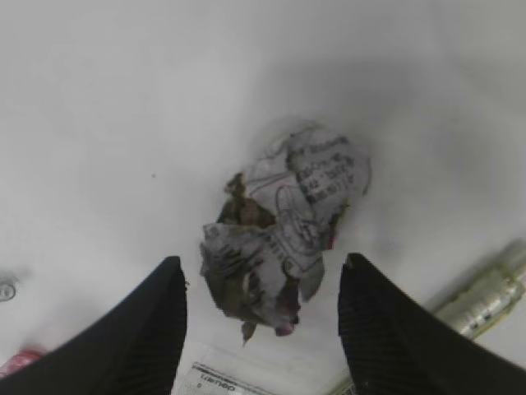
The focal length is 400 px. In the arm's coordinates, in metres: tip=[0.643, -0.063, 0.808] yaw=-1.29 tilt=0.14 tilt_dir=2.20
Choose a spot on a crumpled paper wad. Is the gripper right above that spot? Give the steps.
Crumpled paper wad: at (279, 234)
Going straight down, the gripper lands at: (260, 266)
Gap right in the picture ~ 0.005 m
Gap up in the picture ~ 0.015 m
Picture right, in the arm's axes = (cos(yaw), sin(yaw)) = (cos(-1.29), sin(-1.29)) = (0.277, -0.961)
Picture up, in the arm's axes = (-sin(yaw), cos(yaw)) = (0.961, 0.277)
Move = gap right * picture right + gap up * picture up = 0.005 * (0.277, -0.961) + 0.015 * (0.961, 0.277) = (0.016, -0.001) m
Target = tip + move = (0.643, -0.063) + (0.016, -0.001) = (0.659, -0.064) m
Length of the move = sqrt(0.016**2 + (-0.001)**2) = 0.016 m
Lined up (within 0.02 m)? 0.016 < 0.02, so yes
